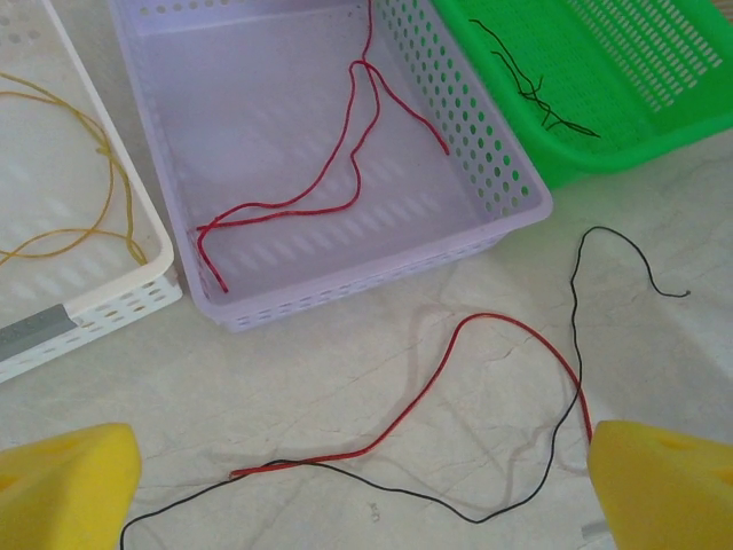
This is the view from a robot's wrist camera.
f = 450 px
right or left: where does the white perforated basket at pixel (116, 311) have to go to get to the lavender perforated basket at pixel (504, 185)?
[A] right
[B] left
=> [A]
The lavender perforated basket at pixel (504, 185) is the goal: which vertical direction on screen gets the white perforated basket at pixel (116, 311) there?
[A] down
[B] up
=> [B]
